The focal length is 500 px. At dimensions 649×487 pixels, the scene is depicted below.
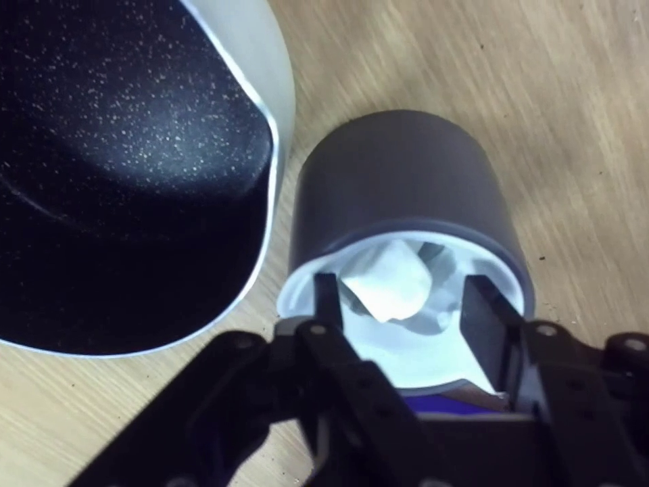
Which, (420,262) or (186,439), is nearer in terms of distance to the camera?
(186,439)

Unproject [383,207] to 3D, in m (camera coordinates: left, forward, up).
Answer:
(-0.019, 0.158, 0.011)

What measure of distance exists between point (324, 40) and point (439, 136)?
2.42 inches

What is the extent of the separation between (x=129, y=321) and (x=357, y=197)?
4.59 inches

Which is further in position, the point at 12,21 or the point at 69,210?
the point at 69,210

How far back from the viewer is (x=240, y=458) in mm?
114

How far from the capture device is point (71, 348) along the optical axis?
0.665 ft

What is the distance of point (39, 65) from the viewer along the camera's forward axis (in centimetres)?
21.2

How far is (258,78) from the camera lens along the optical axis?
13.9cm

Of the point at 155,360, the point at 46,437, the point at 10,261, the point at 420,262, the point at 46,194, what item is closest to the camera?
the point at 420,262

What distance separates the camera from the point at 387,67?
20.8 cm

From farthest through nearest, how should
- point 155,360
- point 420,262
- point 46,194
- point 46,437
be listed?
point 46,437 → point 155,360 → point 46,194 → point 420,262

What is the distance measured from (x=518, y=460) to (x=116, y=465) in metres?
0.07

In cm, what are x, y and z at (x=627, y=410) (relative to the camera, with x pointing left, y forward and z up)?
(-7.0, 11.6, -3.9)

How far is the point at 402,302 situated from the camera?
0.19 m

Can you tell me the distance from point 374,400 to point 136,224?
0.661 feet

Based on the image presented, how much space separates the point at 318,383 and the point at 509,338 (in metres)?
0.06

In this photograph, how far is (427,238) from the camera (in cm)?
15.2

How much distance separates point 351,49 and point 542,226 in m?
0.13

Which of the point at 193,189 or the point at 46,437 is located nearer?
the point at 193,189

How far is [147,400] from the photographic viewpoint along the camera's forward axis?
1.174 feet

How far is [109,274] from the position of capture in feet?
0.79

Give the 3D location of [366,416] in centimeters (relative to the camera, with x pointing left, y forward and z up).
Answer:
(-0.7, 8.7, -3.0)
